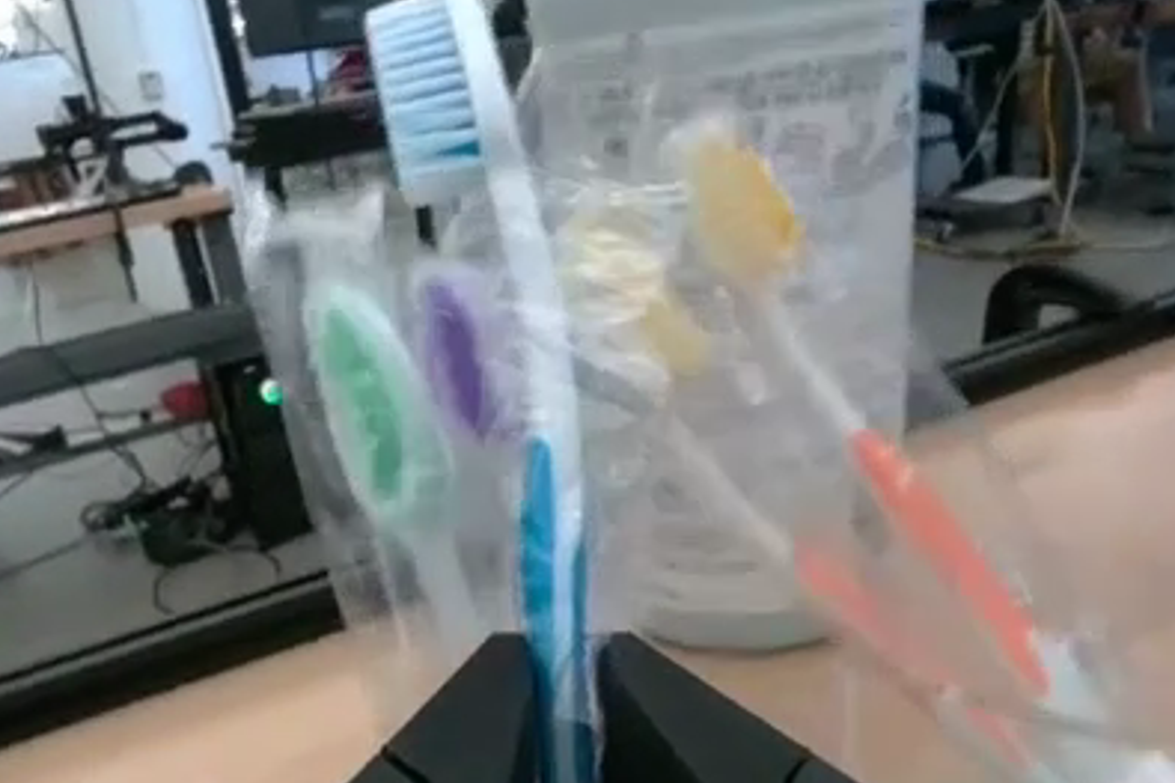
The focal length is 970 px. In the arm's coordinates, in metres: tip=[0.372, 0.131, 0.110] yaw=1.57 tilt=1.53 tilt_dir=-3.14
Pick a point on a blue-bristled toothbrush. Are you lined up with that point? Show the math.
Blue-bristled toothbrush: pixel (456, 150)
Going straight down, the gripper lands at: (557, 665)
Offset right in the picture ~ -0.007 m
Offset up in the picture ~ 0.046 m
Picture right, in the arm's axes = (cos(yaw), sin(yaw)) = (cos(1.57), sin(1.57)) = (0.001, 1.000)
Picture up, in the arm's axes = (-sin(yaw), cos(yaw)) = (-1.000, 0.001)
Move = offset right * picture right + offset up * picture up = -0.007 * (0.001, 1.000) + 0.046 * (-1.000, 0.001) = (-0.046, -0.007) m
Goal = tip + move = (0.372, 0.131) + (-0.046, -0.007) = (0.326, 0.124) m
Length of the move = sqrt((-0.046)**2 + (-0.007)**2) = 0.047 m
Lined up (within 0.02 m)? 0.047 >= 0.02, so no
